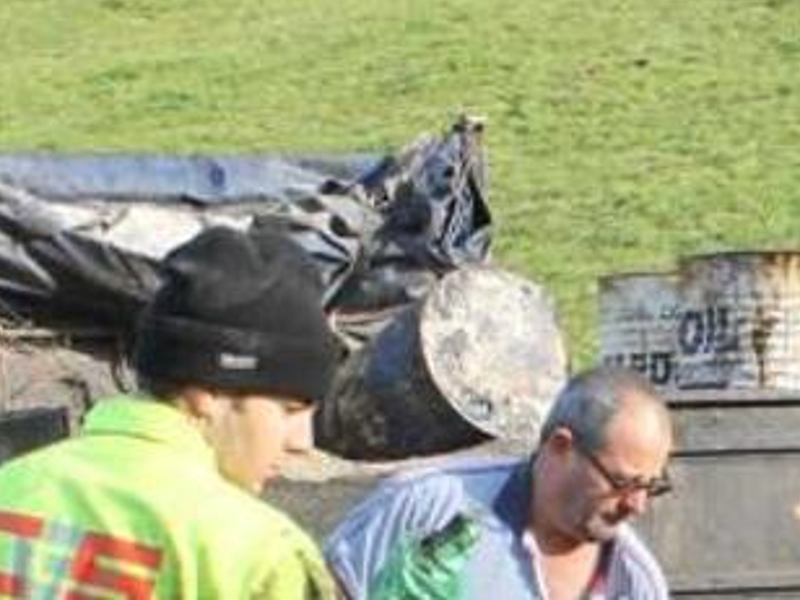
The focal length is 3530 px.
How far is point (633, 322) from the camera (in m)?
11.727
